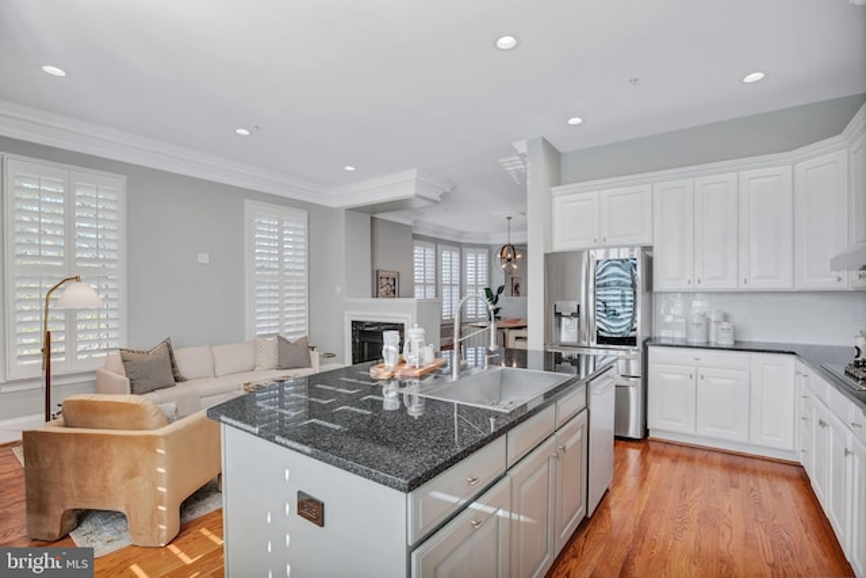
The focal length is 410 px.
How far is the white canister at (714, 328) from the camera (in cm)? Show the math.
Endpoints: (716, 309), (718, 344)
Real size ≈ 32.3 cm
Size in the image = √((718 - 716)² + (344 - 309)²) = 35 px
Depth = focal length × real size / size in the image = 410 × 32.3 / 35 = 378.4 cm
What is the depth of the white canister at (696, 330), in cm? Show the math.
Endpoints: (698, 313), (698, 344)
Real size ≈ 28.6 cm
Size in the image = 344 - 313 = 31 px
Depth = focal length × real size / size in the image = 410 × 28.6 / 31 = 378.3 cm
